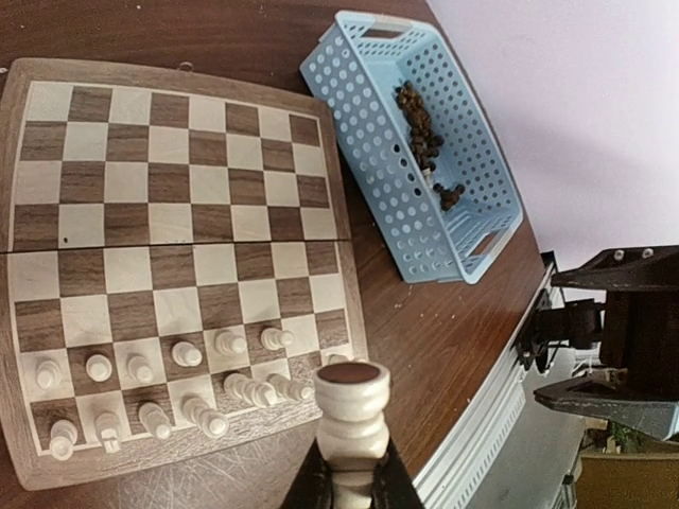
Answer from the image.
### How long would a straight line from point column 389, row 142 to point column 254, row 146 be? (in cm) No need to be exact.
12

### Less than 64 cm from the camera: is that where point column 389, row 142 is? Answer yes or no.
yes

### Now find how far point column 118, row 107 is from point column 315, row 415. (in cm) No need to be exact.
28

### Point column 498, row 83: less than 140 cm from camera? Answer yes or no.
yes

### distance camera point column 315, row 415
(in cm) No need to be exact.
27

### From where this photo was taken, how far away is point column 118, row 107? (in cm) No need to be exact.
20

